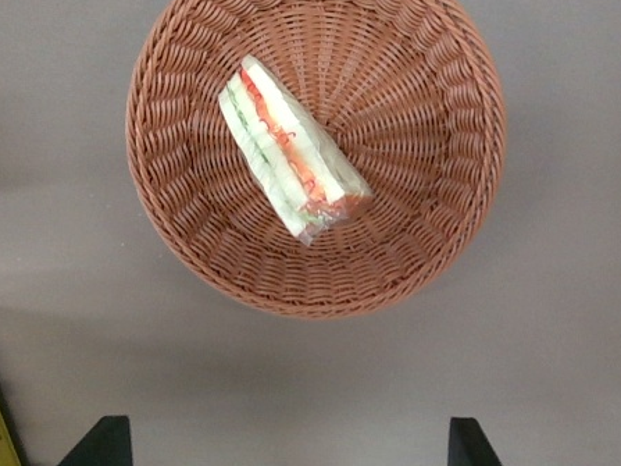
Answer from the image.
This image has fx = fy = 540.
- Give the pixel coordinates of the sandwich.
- (292,150)
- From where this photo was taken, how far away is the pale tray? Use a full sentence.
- The camera can't see the pale tray from here.
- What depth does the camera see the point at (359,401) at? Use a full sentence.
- From where the picture was taken, the point at (359,401) is about 566 mm away.
